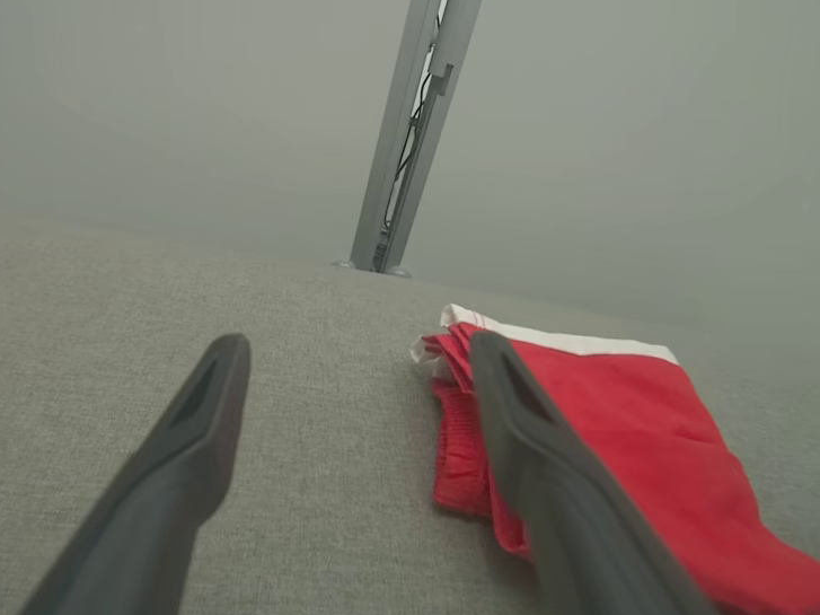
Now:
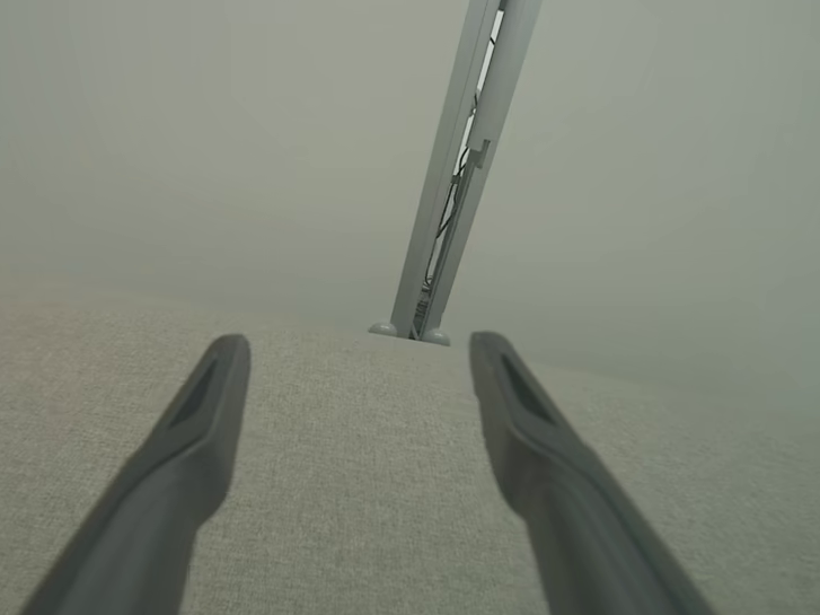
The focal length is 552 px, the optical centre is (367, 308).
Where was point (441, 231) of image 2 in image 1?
[400, 172]
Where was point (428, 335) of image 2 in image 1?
[389, 272]
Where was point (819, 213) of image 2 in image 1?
[777, 147]
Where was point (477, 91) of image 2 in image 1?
[439, 15]
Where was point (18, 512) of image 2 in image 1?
out of view
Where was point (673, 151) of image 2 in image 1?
[638, 80]
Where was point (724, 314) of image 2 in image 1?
[681, 248]
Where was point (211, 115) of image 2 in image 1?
[152, 33]
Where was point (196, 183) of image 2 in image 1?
[138, 109]
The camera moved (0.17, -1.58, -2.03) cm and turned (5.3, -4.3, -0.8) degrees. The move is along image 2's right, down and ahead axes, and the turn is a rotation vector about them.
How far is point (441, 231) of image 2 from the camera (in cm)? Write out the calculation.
Match in image 1: (400, 172)
Lens distortion: small
With the camera's turn undone = (400, 172) rotated by (-5.3, 4.3, 0.8) degrees = (442, 225)
Parallax in y = 225 - 231 = -6 px, too small to triangulate
Depth ≈ 72.7 cm
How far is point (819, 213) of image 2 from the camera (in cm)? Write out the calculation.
Match in image 1: (777, 147)
Lens distortion: too large to triangulate
Depth ≈ 68.1 cm
